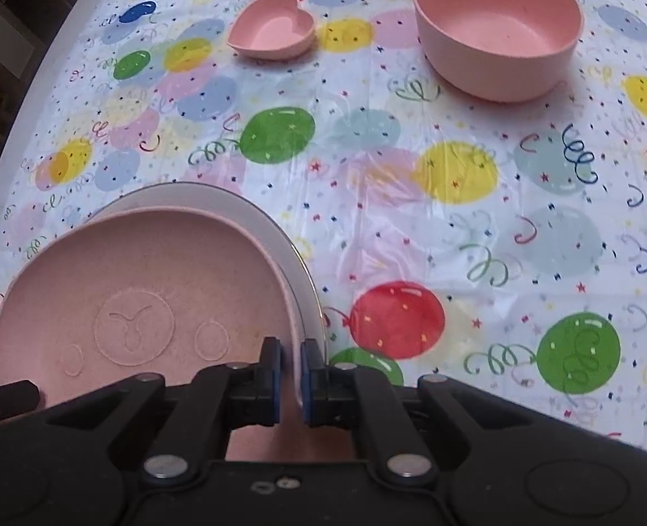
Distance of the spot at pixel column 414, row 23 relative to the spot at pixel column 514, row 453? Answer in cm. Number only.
29.9
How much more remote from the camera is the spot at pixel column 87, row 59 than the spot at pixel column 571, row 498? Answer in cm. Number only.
30.8
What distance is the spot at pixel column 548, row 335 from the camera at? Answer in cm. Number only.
19.4
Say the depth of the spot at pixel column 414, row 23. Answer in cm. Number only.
26.8
